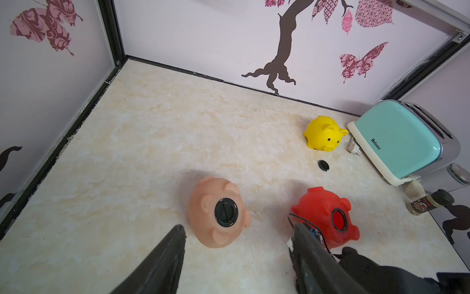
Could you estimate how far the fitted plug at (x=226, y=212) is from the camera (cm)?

Looks like 28.5 cm.

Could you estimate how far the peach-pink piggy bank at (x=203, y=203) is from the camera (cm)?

Looks like 26.5 cm.

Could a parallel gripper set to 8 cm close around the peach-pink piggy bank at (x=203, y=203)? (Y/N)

N.

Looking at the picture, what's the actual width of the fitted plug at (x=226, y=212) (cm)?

About 4.3 cm.

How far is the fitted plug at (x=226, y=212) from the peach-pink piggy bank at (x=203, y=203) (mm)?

That's roughly 46 mm.

